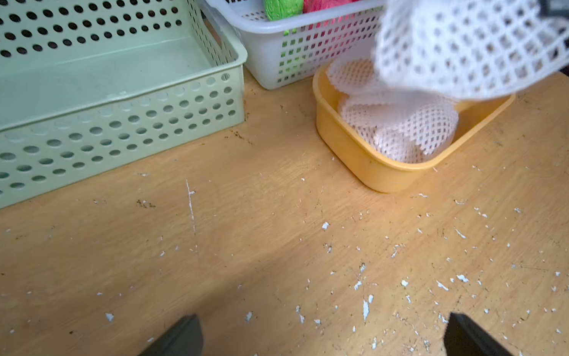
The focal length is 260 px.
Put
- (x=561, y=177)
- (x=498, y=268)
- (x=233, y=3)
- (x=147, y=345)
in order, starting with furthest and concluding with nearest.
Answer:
1. (x=233, y=3)
2. (x=561, y=177)
3. (x=498, y=268)
4. (x=147, y=345)

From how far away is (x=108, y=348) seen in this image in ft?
0.688

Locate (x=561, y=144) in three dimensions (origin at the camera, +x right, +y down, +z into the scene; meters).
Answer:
(0.409, -0.047, 0.328)

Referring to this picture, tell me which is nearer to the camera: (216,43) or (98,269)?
(98,269)

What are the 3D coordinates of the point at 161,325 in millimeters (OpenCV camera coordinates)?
(-95, 110, 217)

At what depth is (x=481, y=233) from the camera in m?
0.256

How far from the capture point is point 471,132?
0.798 ft

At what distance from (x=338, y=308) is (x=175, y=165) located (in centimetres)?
21.7

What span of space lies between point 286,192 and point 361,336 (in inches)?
5.71

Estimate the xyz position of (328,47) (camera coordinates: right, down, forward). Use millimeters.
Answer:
(59, -159, 333)

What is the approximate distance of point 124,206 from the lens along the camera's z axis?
0.271m

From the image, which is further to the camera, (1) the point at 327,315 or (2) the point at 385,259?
(2) the point at 385,259

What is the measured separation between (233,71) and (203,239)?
0.155m

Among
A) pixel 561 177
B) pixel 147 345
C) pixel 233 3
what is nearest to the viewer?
pixel 147 345

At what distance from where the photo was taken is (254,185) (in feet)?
0.932

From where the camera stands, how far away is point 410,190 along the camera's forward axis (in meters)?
0.283

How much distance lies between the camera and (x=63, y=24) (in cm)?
34.7

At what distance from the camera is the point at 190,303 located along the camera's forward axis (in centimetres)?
22.5

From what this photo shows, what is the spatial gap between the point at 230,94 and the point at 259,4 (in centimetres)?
26.7

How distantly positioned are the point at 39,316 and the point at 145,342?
0.083 metres

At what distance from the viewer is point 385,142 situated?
0.270 meters

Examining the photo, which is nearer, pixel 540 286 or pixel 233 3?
pixel 540 286

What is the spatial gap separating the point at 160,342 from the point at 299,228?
18.2 centimetres
